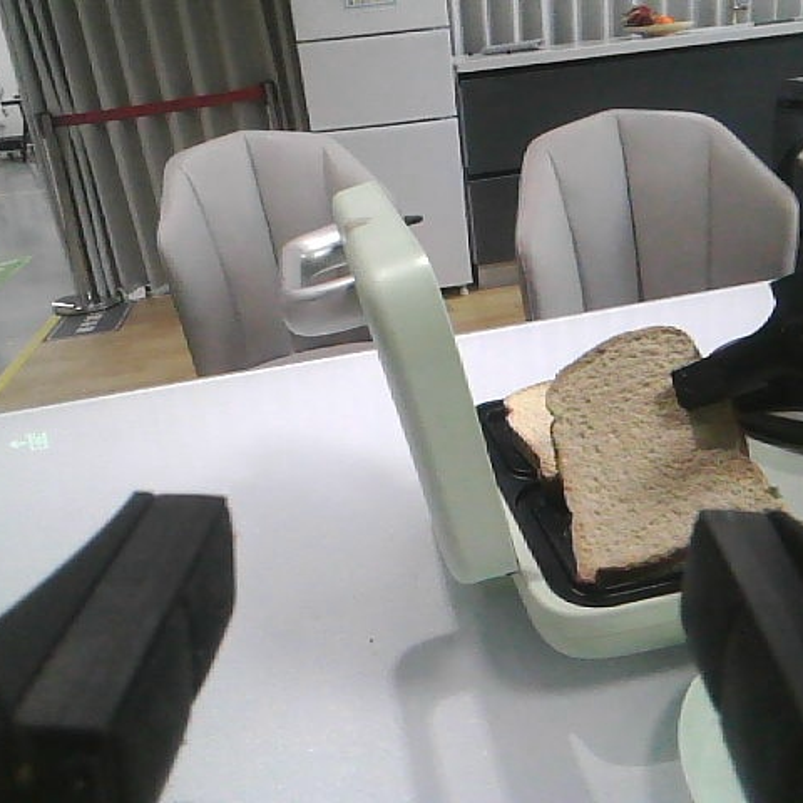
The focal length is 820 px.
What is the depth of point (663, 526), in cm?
41.3
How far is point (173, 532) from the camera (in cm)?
9.3
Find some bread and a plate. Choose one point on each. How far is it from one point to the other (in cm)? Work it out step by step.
Bread: pixel (644, 464), depth: about 43.3 cm
Plate: pixel (711, 777), depth: about 36.3 cm
Gap in the image plane: about 12.9 cm
Depth gap = 43.3 - 36.3 = 7.0 cm
Total distance = sqrt(gap in the image plane^2 + depth gap^2) = sqrt(12.9^2 + 7.0^2) = 14.7 cm
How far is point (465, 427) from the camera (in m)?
0.347
